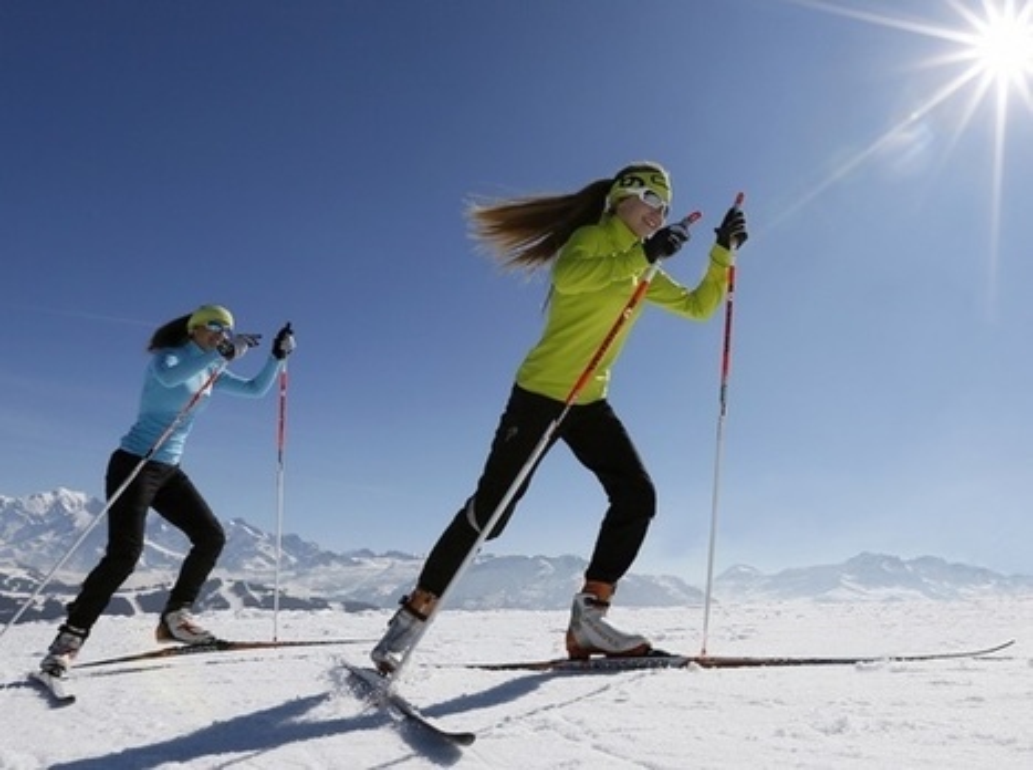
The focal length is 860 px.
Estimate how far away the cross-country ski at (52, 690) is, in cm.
429.3
